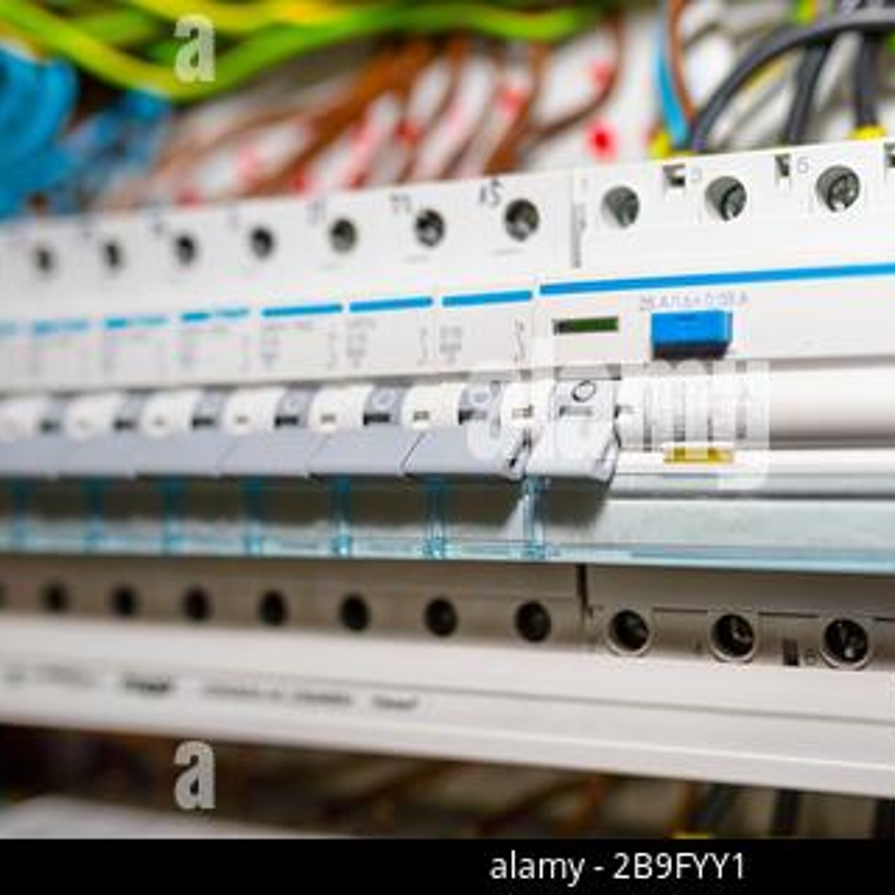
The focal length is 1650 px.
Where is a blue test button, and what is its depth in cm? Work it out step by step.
Position in the image: (692, 334)
Edge pixels: (650, 337), (731, 331)
Apparent size = sqrt((731 - 650)**2 + (337 - 331)**2) = 81 px
Real size ~ 1.2 cm
Depth = focal length * real size / apparent size = 1650 * 1.2 / 81 = 24.4 cm
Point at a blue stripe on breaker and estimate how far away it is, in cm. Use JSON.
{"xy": [770, 278], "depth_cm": 24.5}
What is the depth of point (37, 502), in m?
0.31
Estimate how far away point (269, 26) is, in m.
0.33
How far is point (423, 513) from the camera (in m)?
0.27
